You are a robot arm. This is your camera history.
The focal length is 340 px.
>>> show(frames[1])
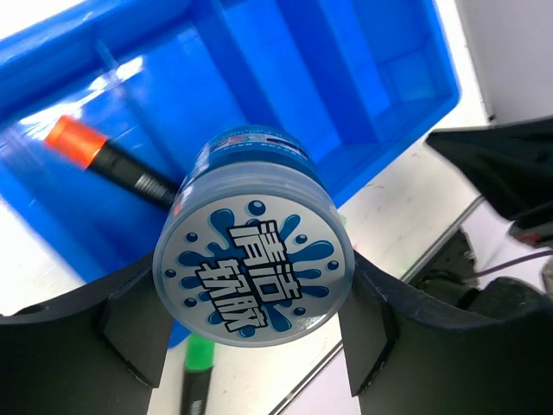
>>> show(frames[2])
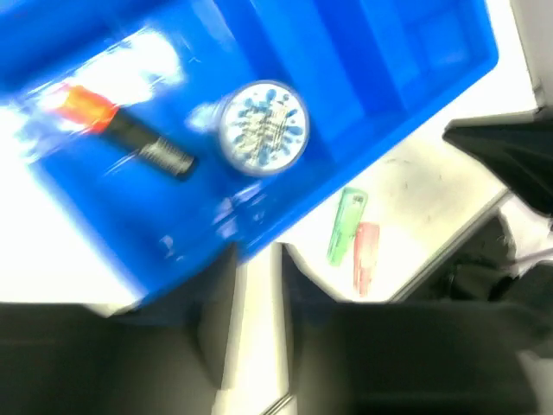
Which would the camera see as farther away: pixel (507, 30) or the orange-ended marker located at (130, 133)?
pixel (507, 30)
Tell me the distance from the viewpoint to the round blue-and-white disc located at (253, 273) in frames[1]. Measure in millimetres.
107mm
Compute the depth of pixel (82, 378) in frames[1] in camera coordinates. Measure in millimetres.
71mm
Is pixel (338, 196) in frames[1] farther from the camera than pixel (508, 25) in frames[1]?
no
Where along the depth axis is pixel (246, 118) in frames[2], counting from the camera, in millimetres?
226mm
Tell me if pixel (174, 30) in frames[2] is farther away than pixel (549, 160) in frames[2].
yes
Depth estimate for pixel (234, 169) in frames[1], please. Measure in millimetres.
105mm
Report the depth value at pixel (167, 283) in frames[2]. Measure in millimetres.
96mm
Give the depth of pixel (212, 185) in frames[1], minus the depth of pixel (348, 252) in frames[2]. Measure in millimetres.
-268mm
